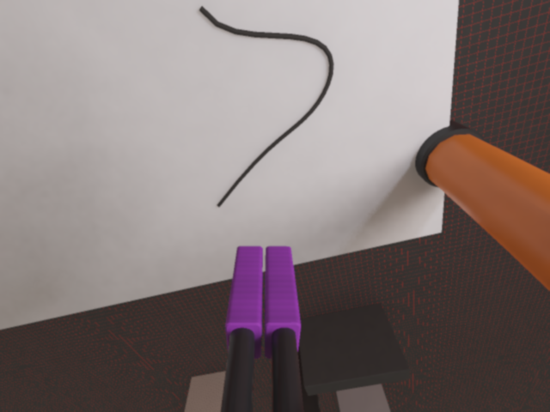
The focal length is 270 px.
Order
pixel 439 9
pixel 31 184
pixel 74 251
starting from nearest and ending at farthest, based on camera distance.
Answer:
pixel 439 9 → pixel 31 184 → pixel 74 251

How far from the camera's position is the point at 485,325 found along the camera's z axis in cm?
177.6

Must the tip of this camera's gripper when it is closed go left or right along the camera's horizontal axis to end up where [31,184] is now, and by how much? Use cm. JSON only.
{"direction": "left", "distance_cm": 35.8}

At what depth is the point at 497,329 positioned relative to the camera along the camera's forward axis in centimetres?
180.2

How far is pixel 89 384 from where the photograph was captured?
2007 mm

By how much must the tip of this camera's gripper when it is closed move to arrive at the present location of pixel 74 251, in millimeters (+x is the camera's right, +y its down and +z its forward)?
(-346, 55, 361)

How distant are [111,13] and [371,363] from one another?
1.596 m

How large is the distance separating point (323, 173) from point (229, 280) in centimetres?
119.4

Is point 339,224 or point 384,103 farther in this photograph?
point 339,224

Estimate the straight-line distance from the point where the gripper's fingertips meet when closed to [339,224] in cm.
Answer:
36.8

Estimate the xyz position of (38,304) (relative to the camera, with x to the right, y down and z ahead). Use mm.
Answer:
(-474, 197, 547)

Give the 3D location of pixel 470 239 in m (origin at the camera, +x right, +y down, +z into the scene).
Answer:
(0.984, 0.171, 1.376)

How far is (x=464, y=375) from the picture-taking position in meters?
2.121

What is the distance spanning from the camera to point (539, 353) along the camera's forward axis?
78.02 inches

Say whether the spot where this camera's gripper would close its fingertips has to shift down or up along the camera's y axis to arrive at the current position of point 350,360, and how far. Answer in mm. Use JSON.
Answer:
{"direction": "down", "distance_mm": 765}

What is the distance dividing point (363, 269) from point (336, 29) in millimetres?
1334

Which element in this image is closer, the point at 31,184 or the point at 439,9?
the point at 439,9

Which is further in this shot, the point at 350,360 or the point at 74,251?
the point at 350,360

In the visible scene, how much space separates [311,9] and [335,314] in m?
1.615

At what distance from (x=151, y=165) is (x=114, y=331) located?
5.667 feet

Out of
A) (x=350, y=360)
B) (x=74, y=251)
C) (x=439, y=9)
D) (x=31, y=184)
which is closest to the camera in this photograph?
(x=439, y=9)

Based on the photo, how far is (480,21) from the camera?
34.63 inches

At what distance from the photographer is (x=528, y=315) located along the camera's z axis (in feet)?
5.684

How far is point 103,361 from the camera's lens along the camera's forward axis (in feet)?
6.071

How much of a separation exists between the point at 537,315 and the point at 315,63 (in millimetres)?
2311

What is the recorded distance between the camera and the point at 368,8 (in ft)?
1.002

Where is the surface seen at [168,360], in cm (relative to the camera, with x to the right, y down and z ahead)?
(-73.2, 106.2, 187.1)
